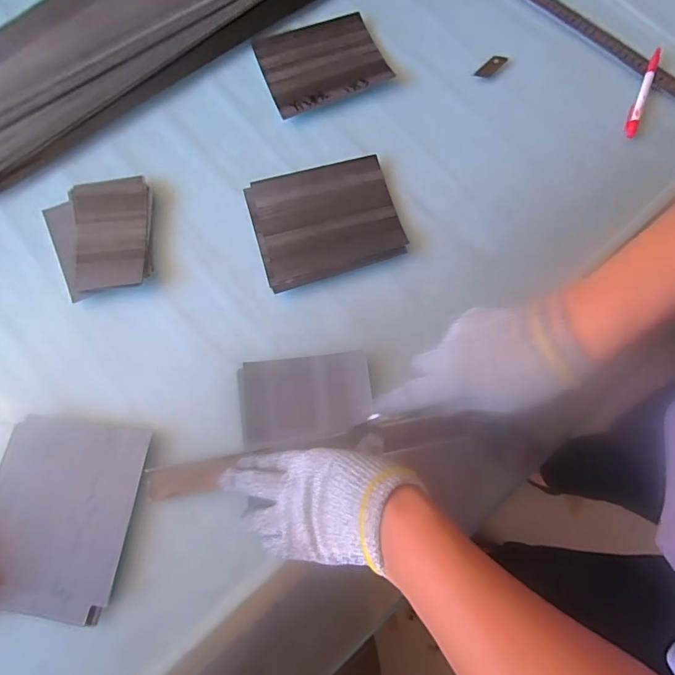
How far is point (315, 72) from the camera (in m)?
0.537
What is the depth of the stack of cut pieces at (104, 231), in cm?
48.0
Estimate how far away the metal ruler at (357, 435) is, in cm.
41.0
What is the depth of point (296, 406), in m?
0.417
